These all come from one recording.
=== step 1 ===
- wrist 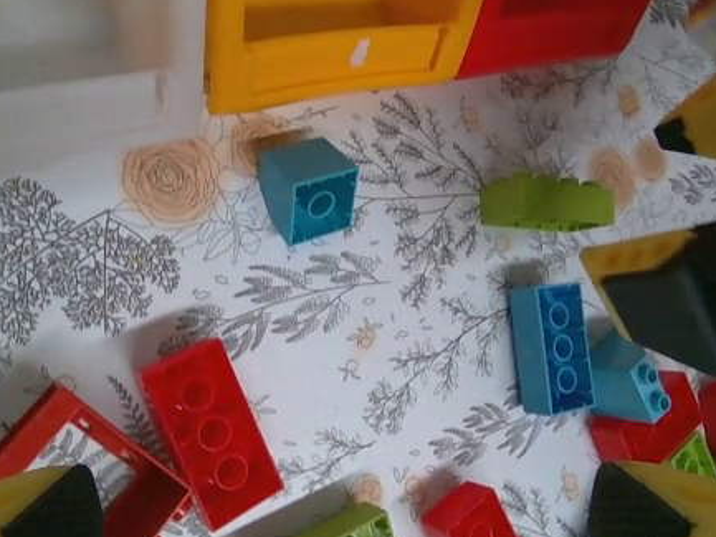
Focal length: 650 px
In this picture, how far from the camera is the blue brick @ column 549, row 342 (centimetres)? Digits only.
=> 32.3
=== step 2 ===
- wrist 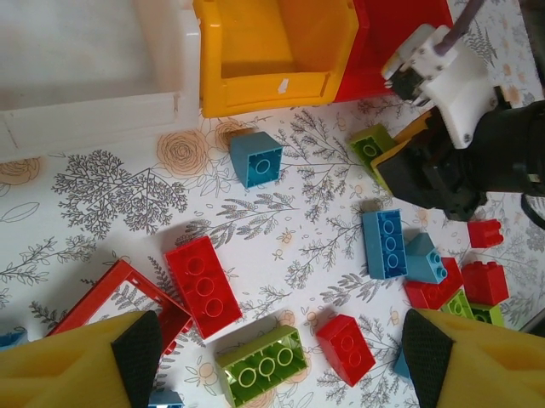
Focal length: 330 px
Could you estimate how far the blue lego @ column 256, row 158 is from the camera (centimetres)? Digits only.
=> 25.7
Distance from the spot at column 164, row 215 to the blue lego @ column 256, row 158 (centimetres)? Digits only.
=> 8.1
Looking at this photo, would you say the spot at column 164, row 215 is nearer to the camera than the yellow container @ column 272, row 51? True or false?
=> True
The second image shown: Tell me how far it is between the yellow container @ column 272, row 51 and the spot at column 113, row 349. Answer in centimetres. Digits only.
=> 28.7
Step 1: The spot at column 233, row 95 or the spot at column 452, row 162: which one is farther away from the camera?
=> spot at column 452, row 162
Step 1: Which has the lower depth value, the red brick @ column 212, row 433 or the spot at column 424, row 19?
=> red brick @ column 212, row 433
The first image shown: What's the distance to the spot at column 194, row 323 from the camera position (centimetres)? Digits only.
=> 25.8
